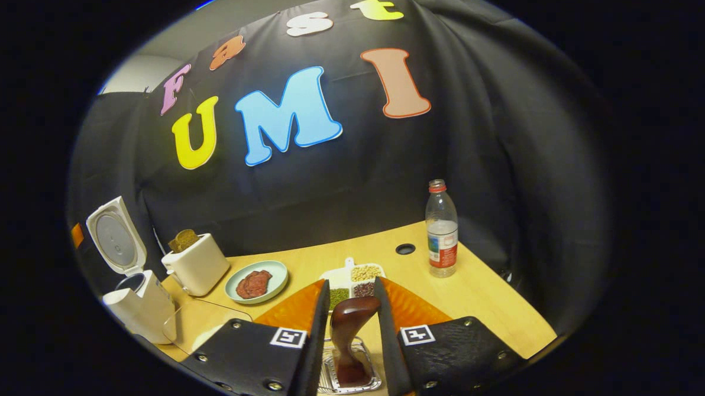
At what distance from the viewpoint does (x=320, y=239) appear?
63.4 centimetres

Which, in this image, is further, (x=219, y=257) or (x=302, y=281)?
(x=219, y=257)

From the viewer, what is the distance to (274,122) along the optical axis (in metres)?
0.531

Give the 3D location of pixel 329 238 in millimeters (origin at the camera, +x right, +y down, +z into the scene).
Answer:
(-78, 158, 632)

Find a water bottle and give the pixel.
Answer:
[441, 229]

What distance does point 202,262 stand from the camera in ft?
1.408

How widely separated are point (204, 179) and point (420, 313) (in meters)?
0.813

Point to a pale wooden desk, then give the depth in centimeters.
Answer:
(478, 291), 26.4 centimeters

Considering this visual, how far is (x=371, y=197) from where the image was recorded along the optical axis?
0.588 metres

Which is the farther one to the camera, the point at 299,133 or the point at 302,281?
the point at 299,133

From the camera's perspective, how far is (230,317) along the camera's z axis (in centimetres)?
30.9

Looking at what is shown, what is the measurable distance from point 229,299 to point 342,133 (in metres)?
0.655

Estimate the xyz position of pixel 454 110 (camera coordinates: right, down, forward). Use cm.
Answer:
(32.4, -31.7, 47.7)

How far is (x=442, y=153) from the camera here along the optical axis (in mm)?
541

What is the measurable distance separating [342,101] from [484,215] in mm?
626

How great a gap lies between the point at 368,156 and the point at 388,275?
37.7 cm

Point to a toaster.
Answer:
[197, 268]

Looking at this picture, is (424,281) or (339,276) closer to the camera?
(424,281)

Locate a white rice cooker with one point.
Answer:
(137,303)

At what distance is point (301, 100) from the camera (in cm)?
50.8

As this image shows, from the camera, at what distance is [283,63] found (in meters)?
0.478
